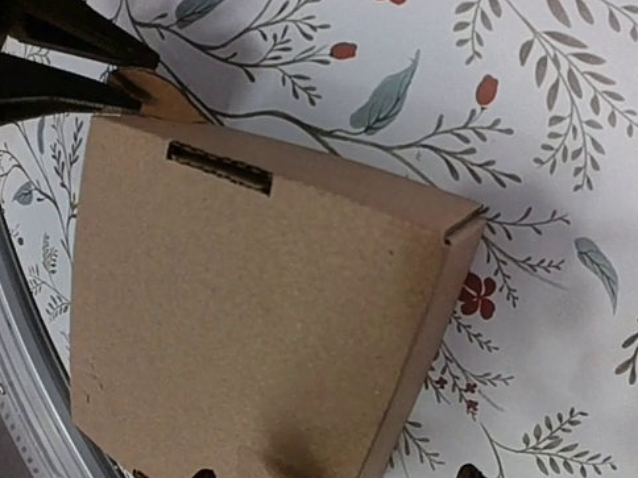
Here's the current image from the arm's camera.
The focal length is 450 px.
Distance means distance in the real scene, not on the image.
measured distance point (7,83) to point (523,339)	18 cm
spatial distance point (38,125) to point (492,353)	27 cm
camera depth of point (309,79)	15 cm
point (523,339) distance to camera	13 cm
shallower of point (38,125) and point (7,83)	Point (7,83)
